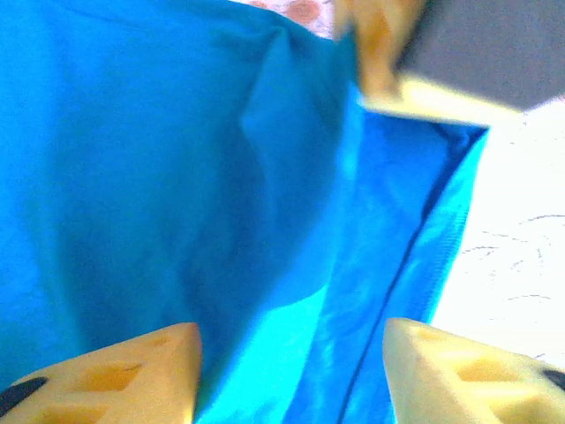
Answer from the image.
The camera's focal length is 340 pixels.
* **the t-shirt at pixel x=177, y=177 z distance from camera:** 213 mm
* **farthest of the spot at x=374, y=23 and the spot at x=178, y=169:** The spot at x=178, y=169
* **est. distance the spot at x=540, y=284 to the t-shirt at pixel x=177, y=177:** 212 mm
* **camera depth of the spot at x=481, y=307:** 173 mm
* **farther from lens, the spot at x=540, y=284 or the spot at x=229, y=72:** The spot at x=229, y=72
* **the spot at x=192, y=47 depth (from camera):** 259 mm
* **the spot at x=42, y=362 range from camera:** 173 mm
